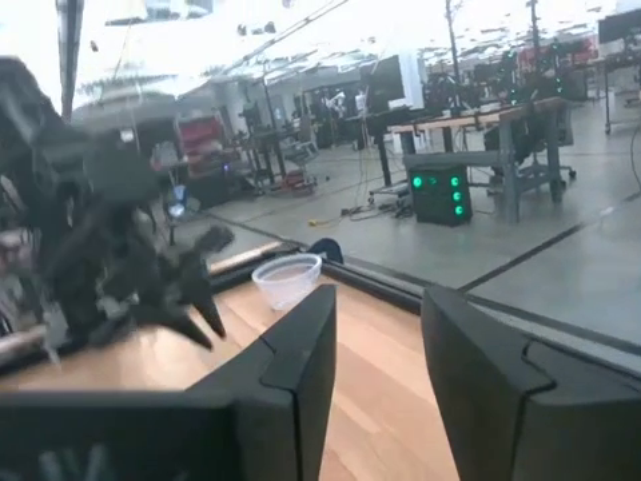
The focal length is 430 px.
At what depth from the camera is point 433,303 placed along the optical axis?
0.313ft

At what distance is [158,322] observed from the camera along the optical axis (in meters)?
0.463

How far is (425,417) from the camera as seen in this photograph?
0.349m

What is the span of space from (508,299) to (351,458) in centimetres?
218.1

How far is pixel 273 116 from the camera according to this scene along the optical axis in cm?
540.3

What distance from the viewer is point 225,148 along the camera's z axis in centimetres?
534.2

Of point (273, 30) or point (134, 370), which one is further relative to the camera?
point (273, 30)

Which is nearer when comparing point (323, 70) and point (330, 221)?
point (330, 221)

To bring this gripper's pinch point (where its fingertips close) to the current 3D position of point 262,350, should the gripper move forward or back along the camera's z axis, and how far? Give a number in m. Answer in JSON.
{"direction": "back", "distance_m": 0.038}

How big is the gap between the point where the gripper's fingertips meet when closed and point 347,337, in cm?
41.9

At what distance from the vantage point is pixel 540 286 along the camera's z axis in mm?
2309

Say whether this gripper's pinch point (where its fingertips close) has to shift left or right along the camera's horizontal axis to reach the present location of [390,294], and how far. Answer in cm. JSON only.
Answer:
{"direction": "right", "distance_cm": 8.0}

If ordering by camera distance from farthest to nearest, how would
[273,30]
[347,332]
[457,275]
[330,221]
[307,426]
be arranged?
[273,30]
[330,221]
[457,275]
[347,332]
[307,426]

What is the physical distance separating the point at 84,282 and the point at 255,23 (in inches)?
203.74

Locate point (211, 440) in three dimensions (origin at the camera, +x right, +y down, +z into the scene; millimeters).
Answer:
(-8, 16, 34)

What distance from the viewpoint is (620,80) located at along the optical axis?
387.5 cm

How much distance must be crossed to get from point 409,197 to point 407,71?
1261 mm

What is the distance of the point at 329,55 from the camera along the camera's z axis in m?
5.149

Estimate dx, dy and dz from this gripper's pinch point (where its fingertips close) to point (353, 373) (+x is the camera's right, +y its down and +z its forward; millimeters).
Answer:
(18, 119, 333)

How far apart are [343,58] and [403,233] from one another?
100.08 inches

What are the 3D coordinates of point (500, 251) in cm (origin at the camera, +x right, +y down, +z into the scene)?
(124.4, 7.8, 290.7)

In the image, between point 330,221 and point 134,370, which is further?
point 330,221

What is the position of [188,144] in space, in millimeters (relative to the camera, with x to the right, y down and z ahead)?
(-1568, -1145, 5201)

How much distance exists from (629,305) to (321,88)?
4228 mm

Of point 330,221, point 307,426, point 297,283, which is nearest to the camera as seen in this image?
point 307,426

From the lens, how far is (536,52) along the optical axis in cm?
374.0

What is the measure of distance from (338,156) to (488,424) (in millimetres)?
5373
